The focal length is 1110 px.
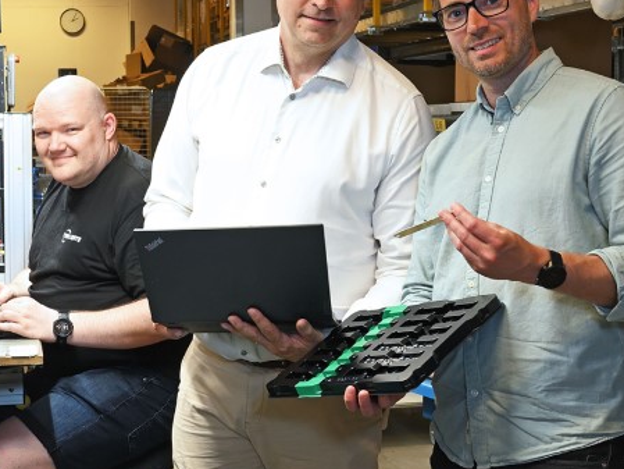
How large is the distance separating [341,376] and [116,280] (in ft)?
4.71

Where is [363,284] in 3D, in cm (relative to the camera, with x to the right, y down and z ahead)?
(11, 10, 229)

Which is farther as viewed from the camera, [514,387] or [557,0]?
[557,0]

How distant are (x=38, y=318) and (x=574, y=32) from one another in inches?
81.6

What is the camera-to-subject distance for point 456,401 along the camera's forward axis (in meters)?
1.95

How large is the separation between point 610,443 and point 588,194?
40cm

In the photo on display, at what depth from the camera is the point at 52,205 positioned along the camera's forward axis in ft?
10.9

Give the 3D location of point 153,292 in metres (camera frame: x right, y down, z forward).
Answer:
(-0.29, 0.11, 2.06)

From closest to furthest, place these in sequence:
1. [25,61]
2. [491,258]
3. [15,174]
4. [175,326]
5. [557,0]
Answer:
1. [491,258]
2. [175,326]
3. [557,0]
4. [15,174]
5. [25,61]

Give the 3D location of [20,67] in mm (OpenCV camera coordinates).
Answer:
(-3192, -1826, 12035)

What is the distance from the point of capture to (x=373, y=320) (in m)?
2.00

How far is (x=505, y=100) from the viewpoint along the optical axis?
193 centimetres

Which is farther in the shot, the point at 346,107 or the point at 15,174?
the point at 15,174

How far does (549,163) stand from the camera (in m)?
1.82

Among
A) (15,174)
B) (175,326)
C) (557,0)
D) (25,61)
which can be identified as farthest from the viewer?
(25,61)

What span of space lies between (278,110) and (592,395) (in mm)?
898

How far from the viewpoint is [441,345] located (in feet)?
5.59

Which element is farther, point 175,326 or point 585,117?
point 175,326

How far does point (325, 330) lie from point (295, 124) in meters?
0.44

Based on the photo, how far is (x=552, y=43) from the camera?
3.79 metres

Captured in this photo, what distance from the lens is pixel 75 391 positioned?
115 inches

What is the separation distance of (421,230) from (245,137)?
47 cm

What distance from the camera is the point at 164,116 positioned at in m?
8.06
